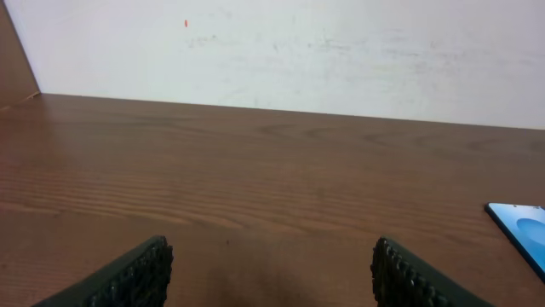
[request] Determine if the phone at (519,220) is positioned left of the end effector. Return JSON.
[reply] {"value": false}
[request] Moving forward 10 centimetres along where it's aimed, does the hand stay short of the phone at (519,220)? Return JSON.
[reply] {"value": true}
